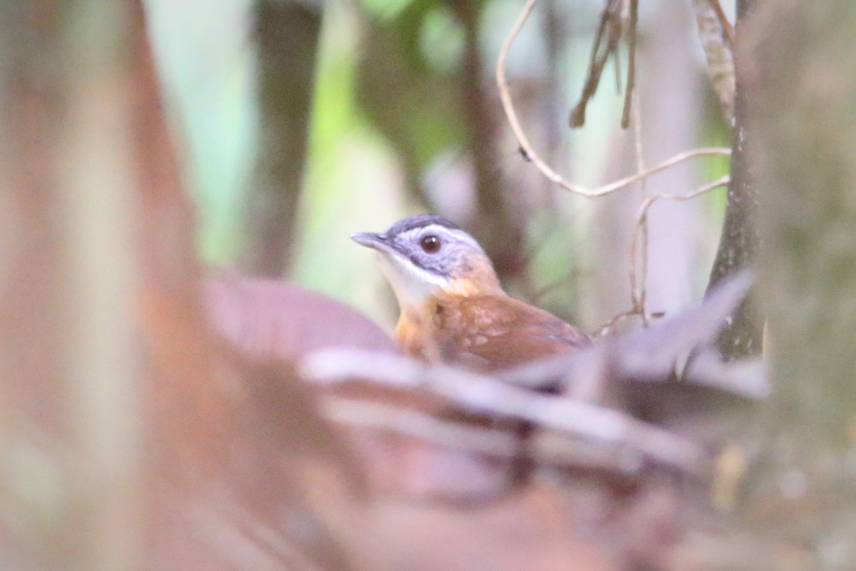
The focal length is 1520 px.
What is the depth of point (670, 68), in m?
0.513
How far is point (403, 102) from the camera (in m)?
0.493
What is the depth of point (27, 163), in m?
0.250
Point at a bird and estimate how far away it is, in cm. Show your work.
Position in the image: (461, 300)
Edge pixels: (358, 233), (548, 356)
Apparent span = √((548 - 358)² + (356 - 233)²) = 226 px
Real span ≈ 6.7 cm
Depth = focal length × real span / apparent span = 1520 × 6.7 / 226 = 45.1 cm
